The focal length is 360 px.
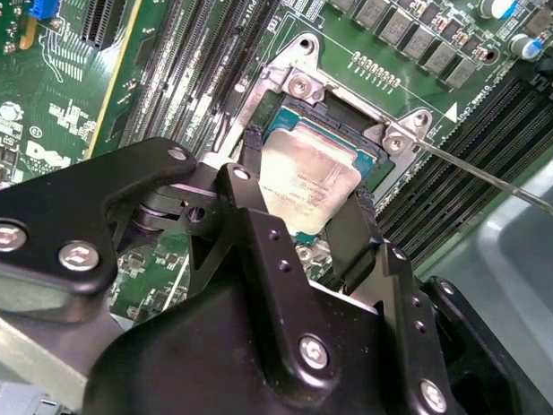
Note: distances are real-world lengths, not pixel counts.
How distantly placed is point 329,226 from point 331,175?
0.082ft

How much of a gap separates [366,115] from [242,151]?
0.054m

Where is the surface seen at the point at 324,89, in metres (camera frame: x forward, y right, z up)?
(0.138, 0.018, 0.046)

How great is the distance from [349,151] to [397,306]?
0.243ft

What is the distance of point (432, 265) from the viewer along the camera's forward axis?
0.623 feet

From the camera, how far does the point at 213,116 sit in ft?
0.476

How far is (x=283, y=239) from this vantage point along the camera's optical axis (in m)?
0.086

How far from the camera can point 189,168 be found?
10.4 cm

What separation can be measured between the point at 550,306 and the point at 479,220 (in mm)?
51

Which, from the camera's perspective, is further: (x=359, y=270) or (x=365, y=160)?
(x=365, y=160)

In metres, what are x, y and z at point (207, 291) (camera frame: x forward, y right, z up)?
(0.072, -0.014, -0.017)

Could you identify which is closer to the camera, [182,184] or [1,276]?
[1,276]

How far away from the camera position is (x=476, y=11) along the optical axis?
12.4 centimetres

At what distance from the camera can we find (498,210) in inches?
6.70

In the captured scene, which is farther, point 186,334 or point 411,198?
point 411,198

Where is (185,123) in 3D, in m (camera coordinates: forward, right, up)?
(0.146, -0.038, 0.035)

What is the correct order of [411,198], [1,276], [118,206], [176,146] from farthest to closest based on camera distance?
[411,198], [176,146], [118,206], [1,276]

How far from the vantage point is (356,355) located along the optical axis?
0.076m

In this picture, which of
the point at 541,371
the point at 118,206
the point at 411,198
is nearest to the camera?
the point at 118,206

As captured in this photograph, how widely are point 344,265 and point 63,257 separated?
3.82 inches

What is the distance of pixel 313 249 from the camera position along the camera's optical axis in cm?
18.0

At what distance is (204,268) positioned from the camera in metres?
0.098
